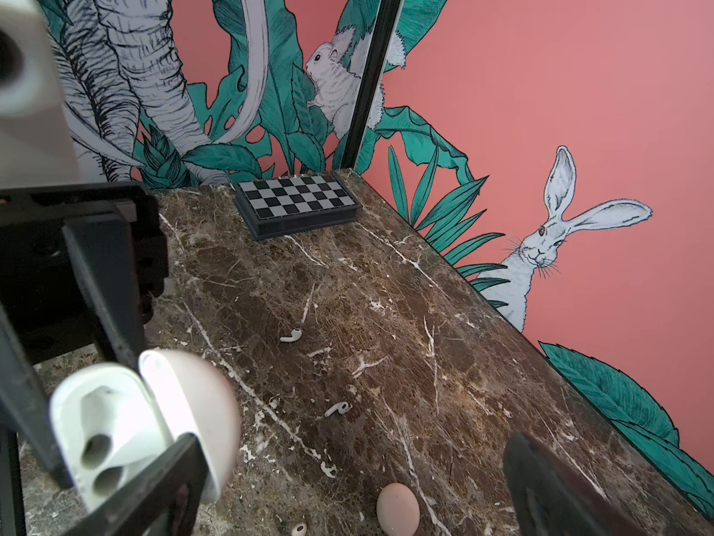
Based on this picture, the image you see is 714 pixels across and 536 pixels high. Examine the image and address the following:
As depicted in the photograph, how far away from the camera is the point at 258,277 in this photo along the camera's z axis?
509mm

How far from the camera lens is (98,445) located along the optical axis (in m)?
0.082

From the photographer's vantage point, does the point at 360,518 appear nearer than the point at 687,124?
Yes

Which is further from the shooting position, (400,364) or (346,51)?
(346,51)

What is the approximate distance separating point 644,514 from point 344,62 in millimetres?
943

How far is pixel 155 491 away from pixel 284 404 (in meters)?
0.342

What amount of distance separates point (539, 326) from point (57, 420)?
70.8 centimetres

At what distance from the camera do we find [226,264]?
508 millimetres

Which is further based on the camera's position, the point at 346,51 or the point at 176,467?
the point at 346,51

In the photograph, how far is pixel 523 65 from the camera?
539 mm

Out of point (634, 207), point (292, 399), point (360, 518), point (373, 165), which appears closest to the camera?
point (360, 518)

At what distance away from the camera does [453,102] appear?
647 mm

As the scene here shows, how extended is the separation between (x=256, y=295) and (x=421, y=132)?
0.516 m

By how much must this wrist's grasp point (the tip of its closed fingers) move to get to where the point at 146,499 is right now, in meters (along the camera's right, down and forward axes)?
(-0.045, -0.005, -0.028)

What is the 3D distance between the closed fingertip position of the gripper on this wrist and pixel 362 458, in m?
0.324

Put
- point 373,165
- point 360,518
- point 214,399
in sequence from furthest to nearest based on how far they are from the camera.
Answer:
point 373,165 → point 360,518 → point 214,399

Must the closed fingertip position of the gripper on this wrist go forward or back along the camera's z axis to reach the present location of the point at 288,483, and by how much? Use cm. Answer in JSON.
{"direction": "forward", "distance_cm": 23.6}

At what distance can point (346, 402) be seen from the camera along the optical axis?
399 millimetres

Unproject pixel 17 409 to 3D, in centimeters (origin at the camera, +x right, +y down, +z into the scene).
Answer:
(-9.4, 3.7, 8.1)

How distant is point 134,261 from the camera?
120 mm

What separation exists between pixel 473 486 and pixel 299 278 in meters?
0.387

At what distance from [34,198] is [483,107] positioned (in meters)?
0.671

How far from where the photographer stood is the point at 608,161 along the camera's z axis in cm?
48.5

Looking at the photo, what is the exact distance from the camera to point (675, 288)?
0.458m

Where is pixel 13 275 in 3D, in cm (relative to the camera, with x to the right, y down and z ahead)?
(-13.0, 0.3, 11.2)

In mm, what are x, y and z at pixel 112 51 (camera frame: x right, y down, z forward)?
(-367, -304, 457)

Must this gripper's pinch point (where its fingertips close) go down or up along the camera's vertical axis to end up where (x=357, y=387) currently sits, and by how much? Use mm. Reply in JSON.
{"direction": "down", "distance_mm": 109}
